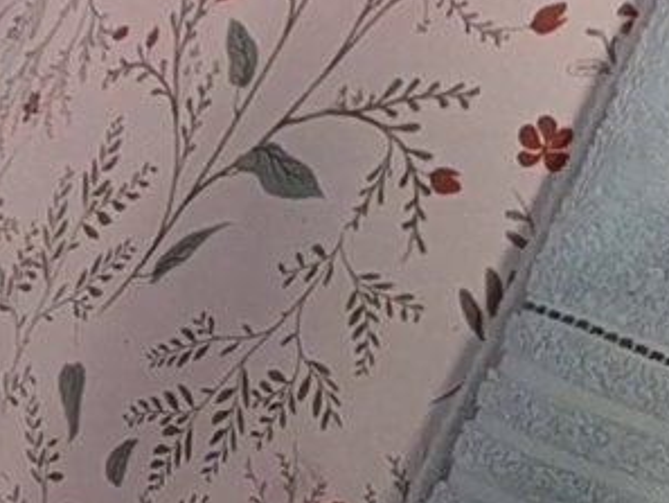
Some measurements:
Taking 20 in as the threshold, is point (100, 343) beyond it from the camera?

Nope.

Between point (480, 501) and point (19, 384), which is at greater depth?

point (19, 384)

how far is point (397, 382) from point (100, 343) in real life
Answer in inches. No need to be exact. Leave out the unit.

5

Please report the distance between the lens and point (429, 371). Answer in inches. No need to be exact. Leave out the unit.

8

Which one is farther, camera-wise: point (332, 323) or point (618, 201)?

point (332, 323)

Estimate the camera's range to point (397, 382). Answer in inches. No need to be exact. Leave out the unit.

9

